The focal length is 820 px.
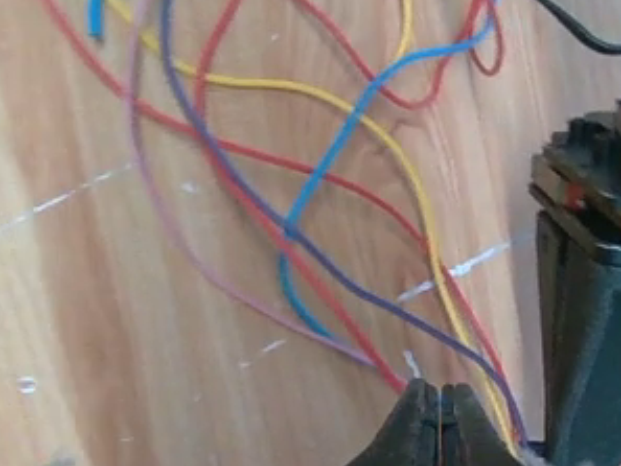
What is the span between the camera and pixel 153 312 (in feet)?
0.616

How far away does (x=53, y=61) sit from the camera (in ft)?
0.605

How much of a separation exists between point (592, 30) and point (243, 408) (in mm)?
206

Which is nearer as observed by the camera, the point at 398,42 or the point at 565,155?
the point at 565,155

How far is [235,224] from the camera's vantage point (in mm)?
203

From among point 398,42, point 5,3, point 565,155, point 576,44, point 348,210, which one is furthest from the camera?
point 576,44

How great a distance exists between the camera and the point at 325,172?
0.221m

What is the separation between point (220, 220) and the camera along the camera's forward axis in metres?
0.201

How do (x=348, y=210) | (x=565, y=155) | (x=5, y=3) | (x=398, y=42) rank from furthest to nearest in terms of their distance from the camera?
1. (x=398, y=42)
2. (x=348, y=210)
3. (x=565, y=155)
4. (x=5, y=3)

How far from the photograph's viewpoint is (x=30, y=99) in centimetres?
18.1

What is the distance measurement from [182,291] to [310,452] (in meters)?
0.052

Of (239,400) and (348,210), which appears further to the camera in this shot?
(348,210)

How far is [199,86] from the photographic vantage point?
204mm

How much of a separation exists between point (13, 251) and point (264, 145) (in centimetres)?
6.6

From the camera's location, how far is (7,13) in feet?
0.594

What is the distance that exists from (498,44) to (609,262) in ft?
0.398

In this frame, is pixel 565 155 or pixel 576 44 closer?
pixel 565 155

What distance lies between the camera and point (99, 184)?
18.6 centimetres

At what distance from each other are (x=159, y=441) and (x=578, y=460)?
0.109 meters

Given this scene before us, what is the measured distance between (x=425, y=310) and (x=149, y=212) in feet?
0.281

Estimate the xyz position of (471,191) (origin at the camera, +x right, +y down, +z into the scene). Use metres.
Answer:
(0.051, -0.013, 0.254)

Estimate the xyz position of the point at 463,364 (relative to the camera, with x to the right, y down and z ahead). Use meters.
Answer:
(0.046, 0.040, 0.241)

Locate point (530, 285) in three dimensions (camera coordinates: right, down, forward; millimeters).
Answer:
(73, 17, 264)
